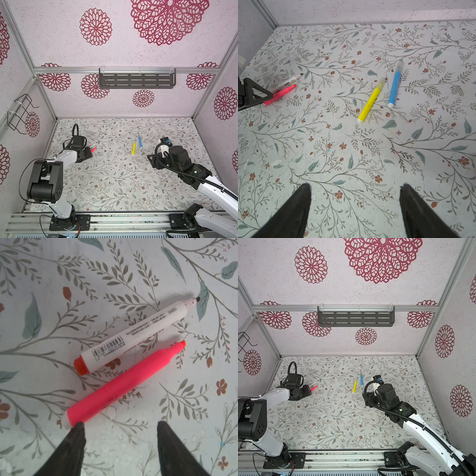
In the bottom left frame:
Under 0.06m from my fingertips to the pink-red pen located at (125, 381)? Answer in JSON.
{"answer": true}
